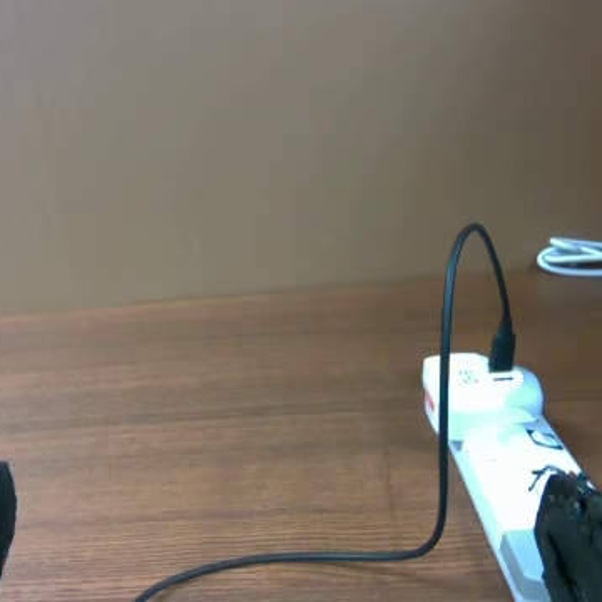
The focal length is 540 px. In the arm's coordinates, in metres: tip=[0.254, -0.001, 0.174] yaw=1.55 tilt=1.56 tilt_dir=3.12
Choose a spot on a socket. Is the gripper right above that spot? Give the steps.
Socket: at (500, 442)
Going straight down, the gripper lands: below the picture
Gap right in the picture ≈ 0.124 m
Gap up in the picture ≈ 0.196 m
Picture right, in the arm's axes = (cos(yaw), sin(yaw)) = (cos(1.55), sin(1.55)) = (0.021, 1.000)
Picture up, in the arm's axes = (-sin(yaw), cos(yaw)) = (-1.000, 0.021)
Move = gap right × picture right + gap up × picture up = 0.124 × (0.021, 1.000) + 0.196 × (-1.000, 0.021) = (-0.193, 0.128) m
Target = tip + move = (0.254, -0.001) + (-0.193, 0.128) = (0.061, 0.127) m
Length of the move = √((-0.193)² + 0.128²) = 0.232 m
Lined up (within 0.02 m)? 0.232 ≥ 0.02, so no
